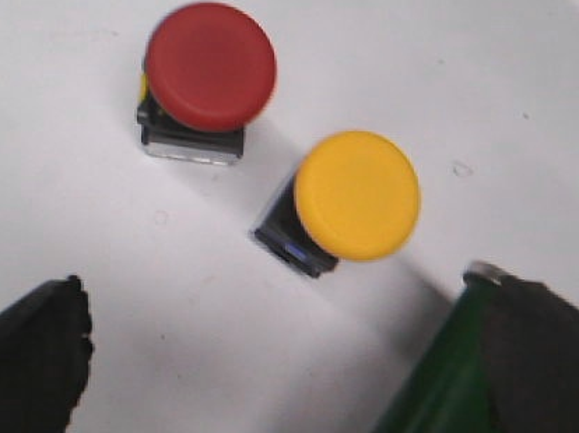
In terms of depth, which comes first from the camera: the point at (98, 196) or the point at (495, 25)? the point at (98, 196)
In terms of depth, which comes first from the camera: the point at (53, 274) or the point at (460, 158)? the point at (53, 274)
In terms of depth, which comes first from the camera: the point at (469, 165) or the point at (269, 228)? the point at (269, 228)
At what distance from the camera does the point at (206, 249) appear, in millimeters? about 263 millimetres
